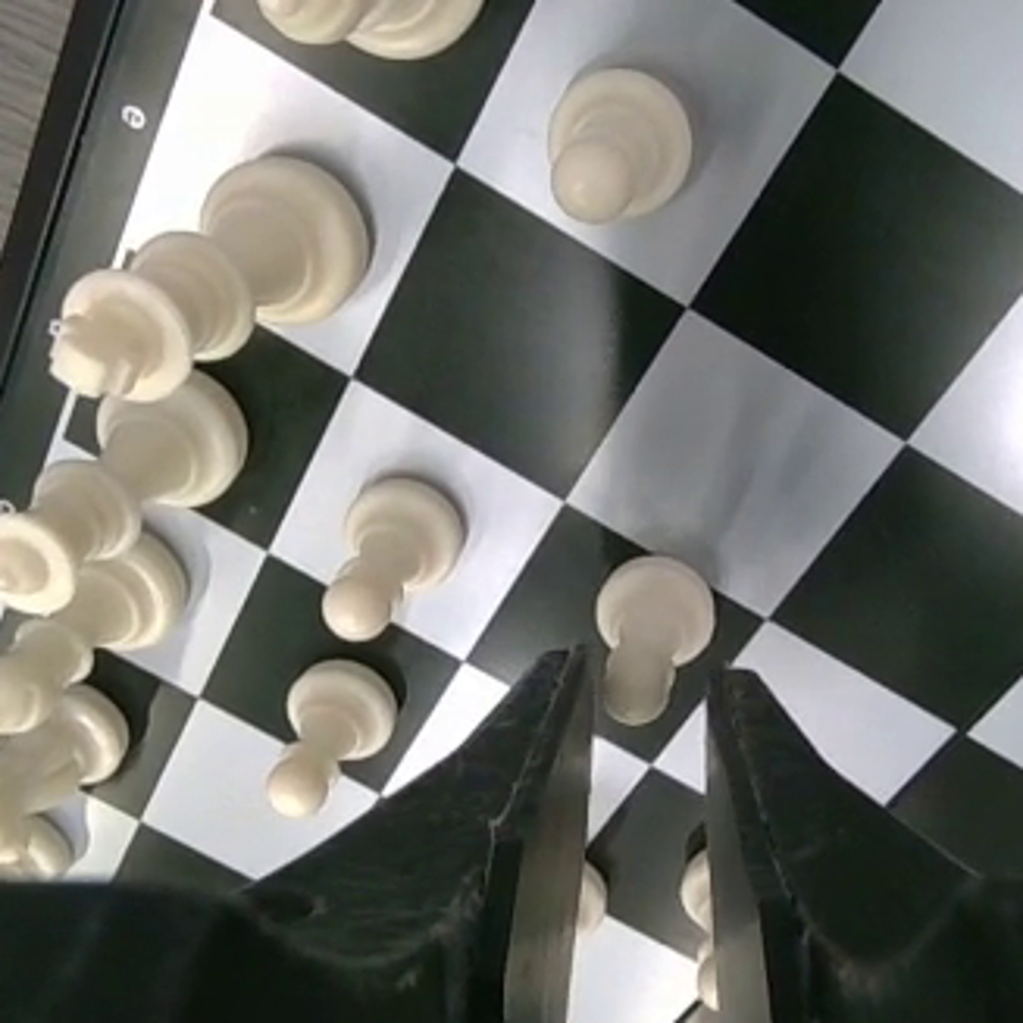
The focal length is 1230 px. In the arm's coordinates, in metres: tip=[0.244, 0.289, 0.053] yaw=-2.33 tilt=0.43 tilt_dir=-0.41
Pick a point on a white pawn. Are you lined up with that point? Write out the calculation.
White pawn: at (658, 627)
Going straight down, the gripper lands at: (643, 686)
Gap right in the picture ≈ 0.001 m
Gap up in the picture ≈ 0.002 m
Picture right, in the arm's axes = (cos(yaw), sin(yaw)) = (cos(-2.33), sin(-2.33)) = (-0.688, -0.725)
Picture up, in the arm's axes = (-sin(yaw), cos(yaw)) = (0.725, -0.688)
Move = gap right · picture right + gap up · picture up = 0.001 · (-0.688, -0.725) + 0.002 · (0.725, -0.688) = (0.001, -0.002) m
New position = tip + move = (0.244, 0.289) + (0.001, -0.002) = (0.245, 0.287) m
Length of the move = √(0.001² + (-0.002)²) = 0.002 m
Lined up (within 0.02 m)? 0.002 < 0.02, so yes
